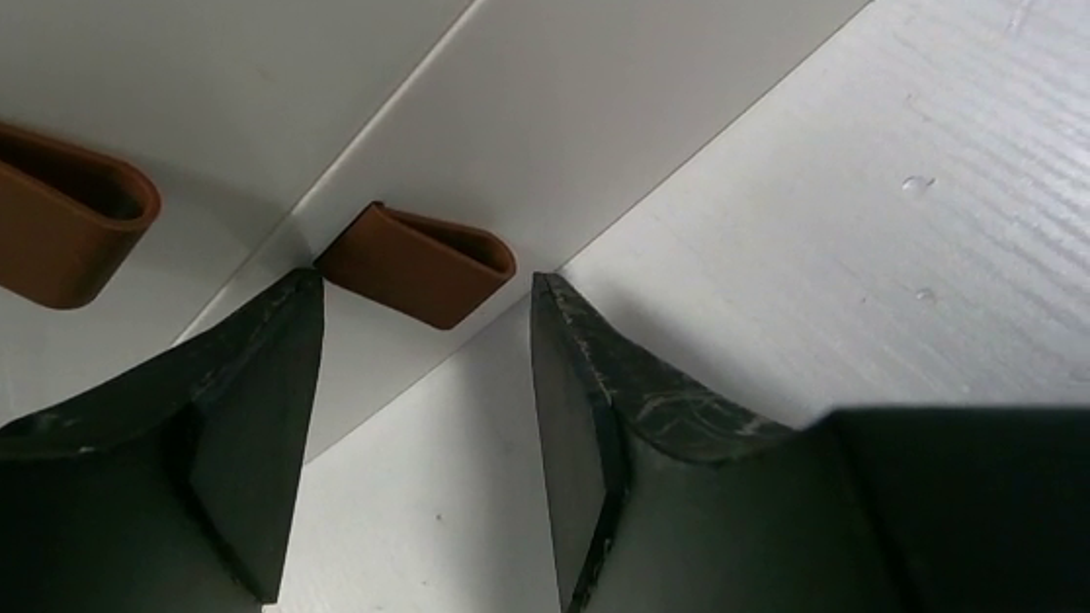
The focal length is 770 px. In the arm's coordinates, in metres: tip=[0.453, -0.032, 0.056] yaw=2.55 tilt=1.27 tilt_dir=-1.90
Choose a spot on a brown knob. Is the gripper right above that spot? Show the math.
Brown knob: pixel (41, 215)
Where the gripper would land: (422, 285)
Gap right in the picture ≈ 0.004 m
Gap up in the picture ≈ -0.002 m
Picture right, in the arm's axes = (cos(yaw), sin(yaw)) = (cos(2.55), sin(2.55)) = (-0.830, 0.558)
Picture up, in the arm's axes = (-sin(yaw), cos(yaw)) = (-0.558, -0.830)
Move = gap right × picture right + gap up × picture up = 0.004 × (-0.830, 0.558) + (-0.002) × (-0.558, -0.830) = (-0.002, 0.004) m
Goal = tip + move = (0.453, -0.032) + (-0.002, 0.004) = (0.451, -0.028) m
Distance to move = √((-0.002)² + 0.004²) = 0.004 m
Lined up (within 0.02 m)? 0.004 < 0.02, so yes
